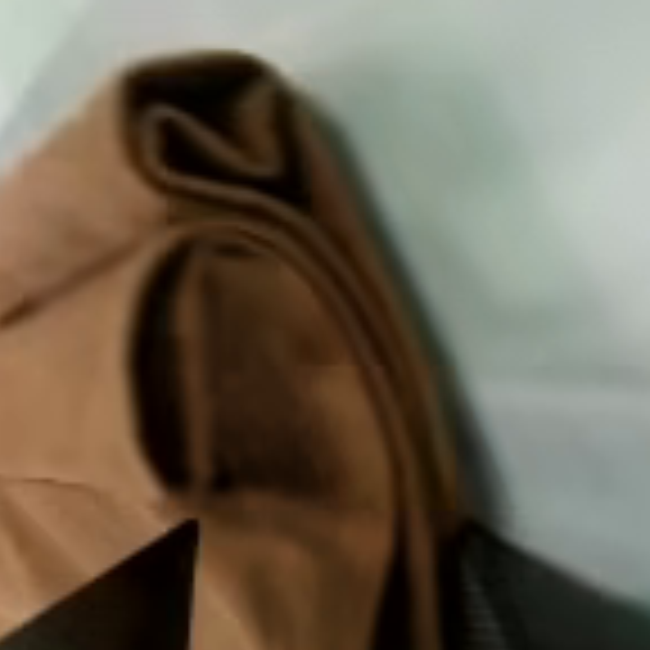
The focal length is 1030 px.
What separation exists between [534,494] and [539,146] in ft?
0.21

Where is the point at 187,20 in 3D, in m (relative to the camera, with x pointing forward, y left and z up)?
(0.198, 0.026, 0.058)

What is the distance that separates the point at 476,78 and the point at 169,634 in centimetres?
10.1

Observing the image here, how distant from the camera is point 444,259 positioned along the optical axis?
0.563 feet

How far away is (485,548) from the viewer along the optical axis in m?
0.18

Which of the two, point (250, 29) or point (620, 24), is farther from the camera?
point (250, 29)

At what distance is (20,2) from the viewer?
23.9 centimetres

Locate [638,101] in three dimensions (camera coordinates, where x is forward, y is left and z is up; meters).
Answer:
(0.133, -0.040, 0.028)

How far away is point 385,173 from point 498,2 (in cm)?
3.8

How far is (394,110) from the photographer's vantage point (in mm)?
166

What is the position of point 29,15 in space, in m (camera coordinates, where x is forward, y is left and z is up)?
(0.238, 0.068, 0.071)

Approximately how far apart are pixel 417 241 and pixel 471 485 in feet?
0.16

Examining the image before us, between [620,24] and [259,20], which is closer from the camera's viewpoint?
[620,24]

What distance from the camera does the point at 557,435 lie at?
0.17 metres

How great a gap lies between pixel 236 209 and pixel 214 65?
26 millimetres

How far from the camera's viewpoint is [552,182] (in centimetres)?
14.8

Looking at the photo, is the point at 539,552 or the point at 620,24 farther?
the point at 539,552

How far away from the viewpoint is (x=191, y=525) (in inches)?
7.26

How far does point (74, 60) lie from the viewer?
233mm

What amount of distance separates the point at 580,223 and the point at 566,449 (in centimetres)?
4.0

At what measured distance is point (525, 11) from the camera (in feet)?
0.46
